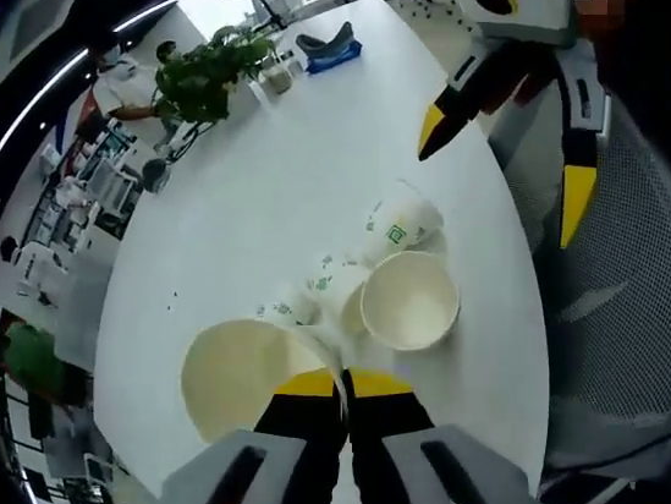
<question>What is the depth value of the spot at pixel column 218, row 245 (metres)?</question>
<answer>0.454 meters.</answer>
<question>How far into the scene is the spot at pixel column 502, row 148, counting from the camera (metres)?</question>
<answer>0.294 meters.</answer>
<question>Straight-line distance, the spot at pixel column 381, row 115 to the spot at pixel column 218, row 245 (metres)?</question>
<answer>0.388 meters.</answer>
